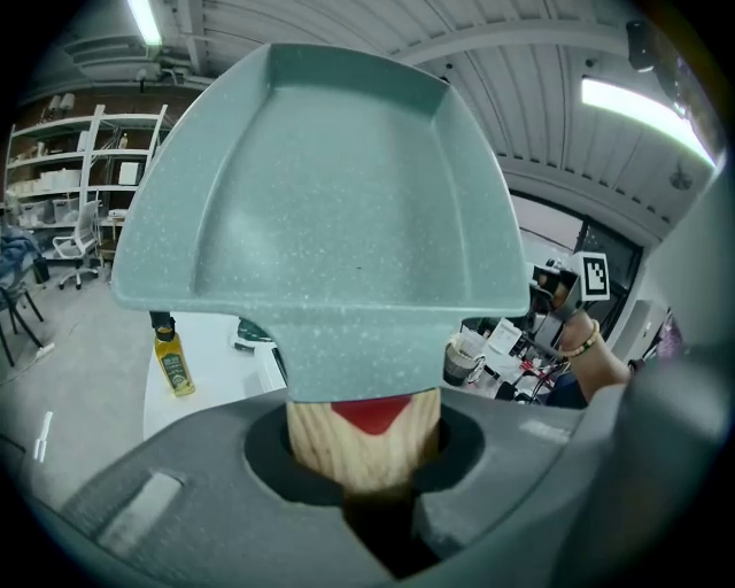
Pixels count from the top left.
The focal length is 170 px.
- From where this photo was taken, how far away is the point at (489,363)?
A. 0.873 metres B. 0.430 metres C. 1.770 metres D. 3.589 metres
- C. 1.770 metres
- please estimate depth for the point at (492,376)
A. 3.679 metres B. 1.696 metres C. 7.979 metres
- B. 1.696 metres
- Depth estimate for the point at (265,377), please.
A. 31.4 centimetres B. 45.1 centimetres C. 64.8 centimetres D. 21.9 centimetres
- A. 31.4 centimetres
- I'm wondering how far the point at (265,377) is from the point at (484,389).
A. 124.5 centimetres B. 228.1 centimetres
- B. 228.1 centimetres
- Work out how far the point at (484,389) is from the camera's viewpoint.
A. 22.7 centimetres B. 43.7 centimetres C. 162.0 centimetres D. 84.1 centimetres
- C. 162.0 centimetres
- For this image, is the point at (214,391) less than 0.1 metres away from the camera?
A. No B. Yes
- A. No
